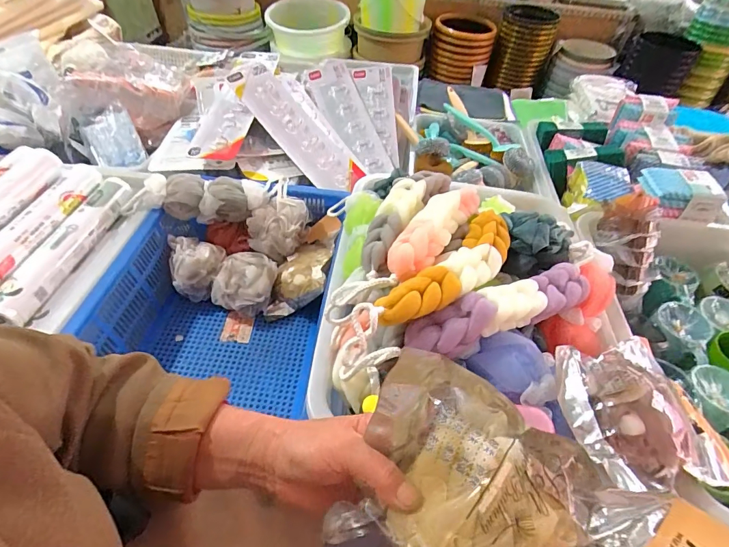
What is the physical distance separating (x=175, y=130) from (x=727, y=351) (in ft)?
3.797

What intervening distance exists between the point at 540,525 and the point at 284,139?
0.819 metres

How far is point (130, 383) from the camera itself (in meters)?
0.329

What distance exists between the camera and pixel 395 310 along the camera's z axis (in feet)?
1.436

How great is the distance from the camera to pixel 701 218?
790 millimetres

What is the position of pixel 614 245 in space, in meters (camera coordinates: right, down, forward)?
(0.444, -0.051, 0.715)

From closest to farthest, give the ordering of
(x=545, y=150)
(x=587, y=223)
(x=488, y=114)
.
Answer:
(x=587, y=223)
(x=545, y=150)
(x=488, y=114)

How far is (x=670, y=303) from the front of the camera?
0.712 m

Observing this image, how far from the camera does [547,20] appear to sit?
198.4cm

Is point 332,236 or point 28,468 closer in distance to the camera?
point 28,468

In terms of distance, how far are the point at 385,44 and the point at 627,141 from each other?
124.8 centimetres

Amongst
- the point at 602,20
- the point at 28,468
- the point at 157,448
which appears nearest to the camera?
the point at 28,468

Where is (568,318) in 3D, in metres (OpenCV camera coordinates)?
(0.283, 0.063, 0.558)

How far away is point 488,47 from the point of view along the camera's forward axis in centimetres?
197.7

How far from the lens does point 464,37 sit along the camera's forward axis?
187.6 cm

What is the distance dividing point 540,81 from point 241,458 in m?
2.363

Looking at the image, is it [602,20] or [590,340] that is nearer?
[590,340]

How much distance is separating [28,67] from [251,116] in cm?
61.9

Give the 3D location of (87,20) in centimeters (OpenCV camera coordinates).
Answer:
(-86.7, -79.1, 125.5)

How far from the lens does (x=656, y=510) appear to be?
0.791ft

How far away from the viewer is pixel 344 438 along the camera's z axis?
0.920 ft

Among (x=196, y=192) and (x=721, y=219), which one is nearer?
(x=196, y=192)

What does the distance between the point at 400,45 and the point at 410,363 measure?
75.34 inches
